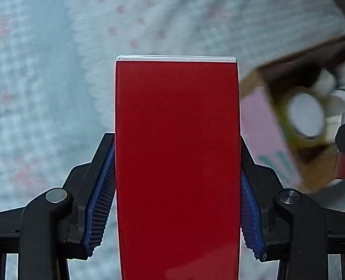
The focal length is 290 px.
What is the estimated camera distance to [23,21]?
1.168 feet

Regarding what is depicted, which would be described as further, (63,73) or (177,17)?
(177,17)

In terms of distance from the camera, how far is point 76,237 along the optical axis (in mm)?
74

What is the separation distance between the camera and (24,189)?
0.324 metres

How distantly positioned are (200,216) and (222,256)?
0.056 feet

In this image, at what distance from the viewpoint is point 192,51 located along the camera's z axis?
41.9 centimetres

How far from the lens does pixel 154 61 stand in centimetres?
9.2

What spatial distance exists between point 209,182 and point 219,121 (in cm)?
2.0

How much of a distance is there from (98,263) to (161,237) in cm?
28.4

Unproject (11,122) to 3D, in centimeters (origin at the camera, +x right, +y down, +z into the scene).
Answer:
(-20.7, -1.3, 33.4)

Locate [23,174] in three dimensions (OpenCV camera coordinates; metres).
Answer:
(-0.183, 0.052, 0.327)

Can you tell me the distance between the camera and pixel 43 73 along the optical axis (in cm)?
35.6

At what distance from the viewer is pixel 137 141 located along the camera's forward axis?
92 millimetres

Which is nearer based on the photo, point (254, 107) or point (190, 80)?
point (190, 80)

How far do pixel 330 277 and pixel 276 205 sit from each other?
1.475 feet

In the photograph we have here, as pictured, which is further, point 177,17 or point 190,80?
point 177,17

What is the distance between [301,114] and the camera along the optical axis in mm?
399
